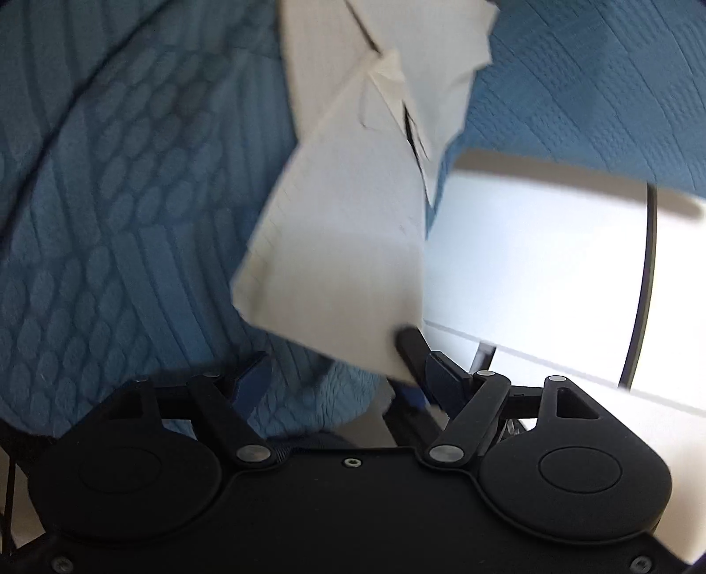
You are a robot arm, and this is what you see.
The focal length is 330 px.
Q: Depth to point (350, 104), please. [cm]
A: 17.3
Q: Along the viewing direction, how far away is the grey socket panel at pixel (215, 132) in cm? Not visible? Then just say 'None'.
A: None
Q: At which pixel can you see a bright white panel, and how far away, in cm? Not visible? Then just say 'None'.
A: (551, 265), 42.4 centimeters
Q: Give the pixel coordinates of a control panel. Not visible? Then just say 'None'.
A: None
